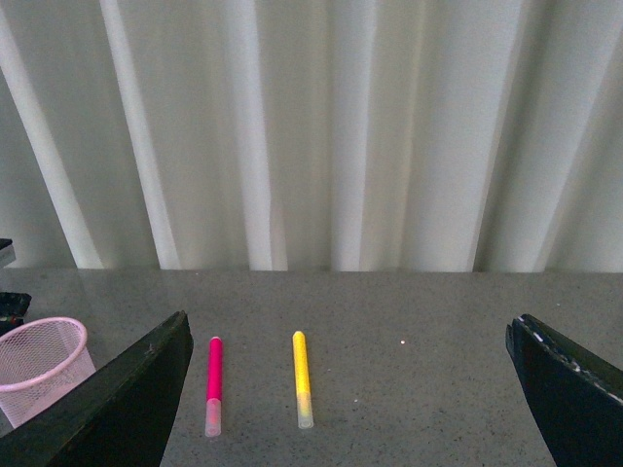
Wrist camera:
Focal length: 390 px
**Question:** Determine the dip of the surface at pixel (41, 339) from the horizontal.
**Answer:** 75 degrees.

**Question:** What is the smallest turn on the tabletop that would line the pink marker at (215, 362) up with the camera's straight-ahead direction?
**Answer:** 9 degrees.

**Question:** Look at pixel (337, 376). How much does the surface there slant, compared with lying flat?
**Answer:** 0 degrees.

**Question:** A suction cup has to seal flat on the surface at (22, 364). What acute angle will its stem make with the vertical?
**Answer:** 68 degrees.

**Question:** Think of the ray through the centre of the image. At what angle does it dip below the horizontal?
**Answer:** 28 degrees.

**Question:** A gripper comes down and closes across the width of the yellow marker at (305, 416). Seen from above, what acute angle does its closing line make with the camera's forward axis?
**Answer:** 85 degrees.

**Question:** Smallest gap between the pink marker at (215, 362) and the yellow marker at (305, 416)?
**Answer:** 7.8 cm.

